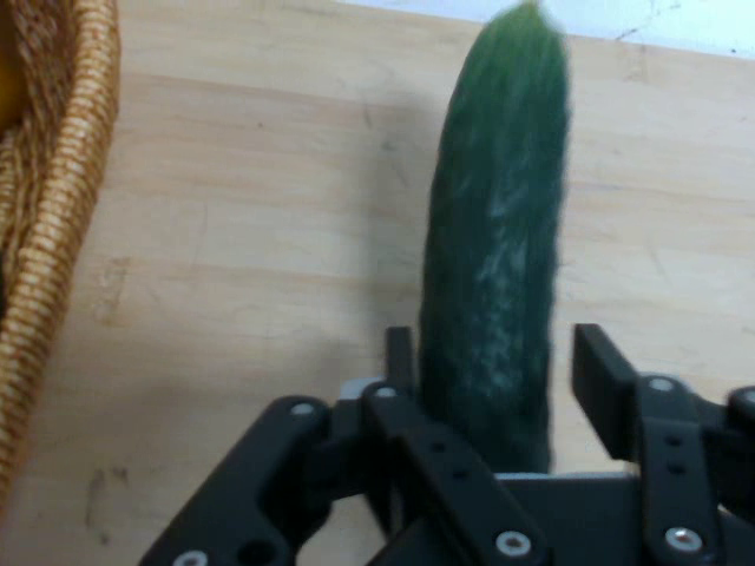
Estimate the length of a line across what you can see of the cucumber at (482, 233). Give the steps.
Physical size ≈ 3.1 cm
Edges: (428, 230), (556, 238)
Size in the image = √((556 − 428)² + (238 − 230)²) = 128 px
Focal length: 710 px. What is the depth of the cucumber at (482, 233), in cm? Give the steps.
Distance = focal length × physical size / size in the image = 710 × 3.1 / 128 = 17.2 cm
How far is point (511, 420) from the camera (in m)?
0.16
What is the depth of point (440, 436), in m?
0.12
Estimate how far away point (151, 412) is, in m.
0.22
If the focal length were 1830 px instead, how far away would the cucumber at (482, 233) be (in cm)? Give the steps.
Distance = focal length × physical size / size in the image = 1830 × 3.1 / 128 = 44.3 cm
